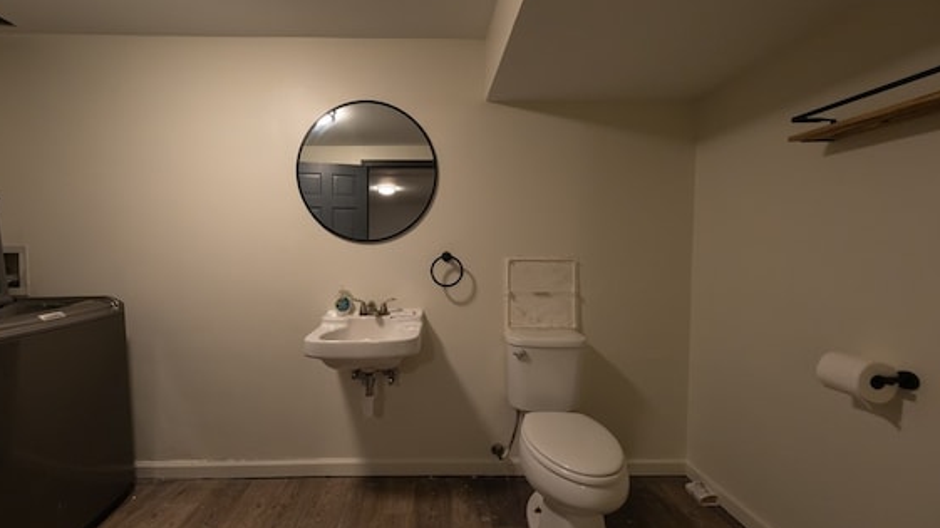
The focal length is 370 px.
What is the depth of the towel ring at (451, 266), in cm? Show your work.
Edges: (433, 259), (460, 282)
Actual span ~ 18.0 cm
Apparent span = sqrt((460 - 433)**2 + (282 - 259)**2) = 35 px
Depth = focal length * actual span / apparent span = 370 * 18.0 / 35 = 190.3 cm
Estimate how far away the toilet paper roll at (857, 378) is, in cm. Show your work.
Edges: (815, 364), (899, 390)
Actual span ~ 24.4 cm
Apparent span = sqrt((899 - 815)**2 + (390 - 364)**2) = 88 px
Depth = focal length * actual span / apparent span = 370 * 24.4 / 88 = 102.6 cm
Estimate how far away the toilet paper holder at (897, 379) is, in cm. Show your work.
Edges: (869, 379), (920, 382)
Actual span ~ 14.0 cm
Apparent span = sqrt((920 - 869)**2 + (382 - 379)**2) = 51 px
Depth = focal length * actual span / apparent span = 370 * 14.0 / 51 = 101.6 cm
